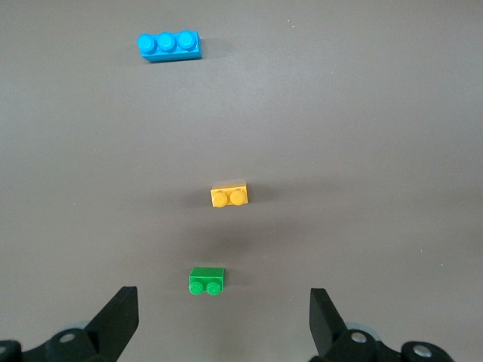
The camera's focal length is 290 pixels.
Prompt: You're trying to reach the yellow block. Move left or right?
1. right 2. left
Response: 2

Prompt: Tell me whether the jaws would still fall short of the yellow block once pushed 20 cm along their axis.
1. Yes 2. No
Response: 1

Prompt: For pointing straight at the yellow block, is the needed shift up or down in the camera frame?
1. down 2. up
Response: 2

